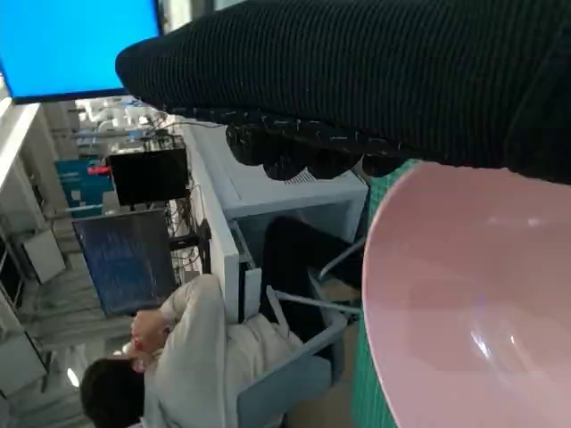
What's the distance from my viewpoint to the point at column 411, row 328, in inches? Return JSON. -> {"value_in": 7.4}
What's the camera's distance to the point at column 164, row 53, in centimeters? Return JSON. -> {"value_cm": 7.6}
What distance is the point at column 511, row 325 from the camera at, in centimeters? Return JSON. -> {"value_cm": 17.2}
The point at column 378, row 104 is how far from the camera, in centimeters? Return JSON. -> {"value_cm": 6.1}
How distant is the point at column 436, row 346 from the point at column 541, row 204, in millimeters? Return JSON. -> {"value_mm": 86}
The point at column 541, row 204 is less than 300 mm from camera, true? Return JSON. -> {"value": true}
